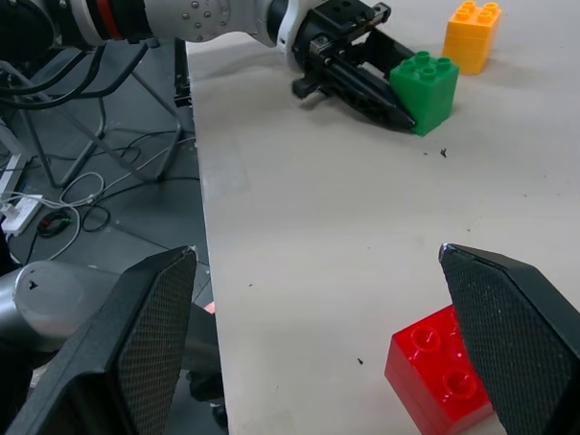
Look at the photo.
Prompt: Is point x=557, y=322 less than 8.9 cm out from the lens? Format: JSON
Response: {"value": true}

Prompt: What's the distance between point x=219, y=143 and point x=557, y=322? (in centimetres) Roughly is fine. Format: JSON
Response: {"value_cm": 24}

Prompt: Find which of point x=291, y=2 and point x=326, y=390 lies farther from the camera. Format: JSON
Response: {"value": "point x=291, y=2"}

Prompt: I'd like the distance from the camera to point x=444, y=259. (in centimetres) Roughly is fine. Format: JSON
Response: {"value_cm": 10}

